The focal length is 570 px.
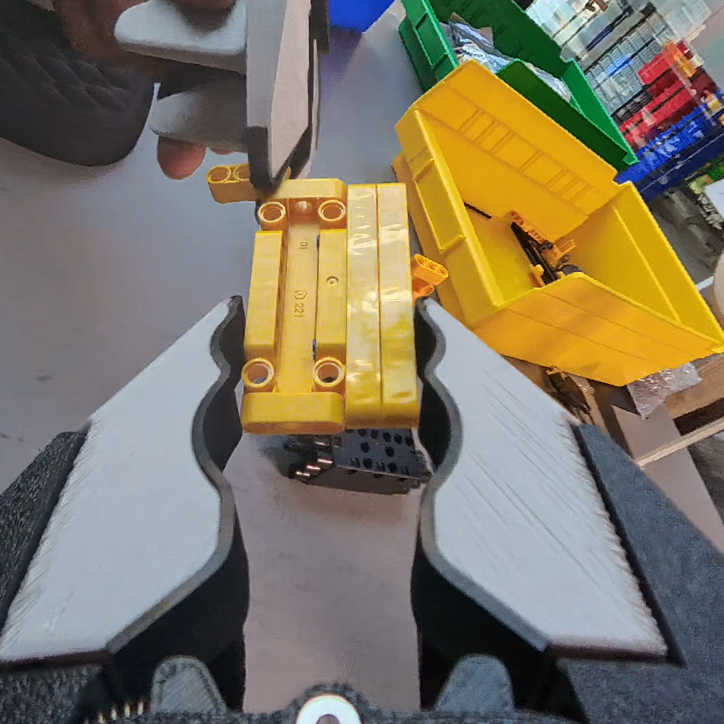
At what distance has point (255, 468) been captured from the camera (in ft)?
0.83

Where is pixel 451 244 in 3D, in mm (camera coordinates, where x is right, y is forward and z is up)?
(62, 409, 84)

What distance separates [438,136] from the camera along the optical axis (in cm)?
49.7

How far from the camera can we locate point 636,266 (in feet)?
1.98

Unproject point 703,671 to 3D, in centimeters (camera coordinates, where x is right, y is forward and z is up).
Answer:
(3.6, 6.2, -3.3)

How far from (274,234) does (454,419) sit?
0.259 ft

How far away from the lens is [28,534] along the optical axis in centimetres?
7.3

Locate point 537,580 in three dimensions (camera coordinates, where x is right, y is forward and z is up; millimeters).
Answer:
(21, 71, -26)

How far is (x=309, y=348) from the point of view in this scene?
0.446 feet

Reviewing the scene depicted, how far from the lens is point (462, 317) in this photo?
0.41m

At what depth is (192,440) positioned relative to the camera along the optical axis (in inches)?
3.51

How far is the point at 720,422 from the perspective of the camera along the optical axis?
376 millimetres

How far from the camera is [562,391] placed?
483 mm
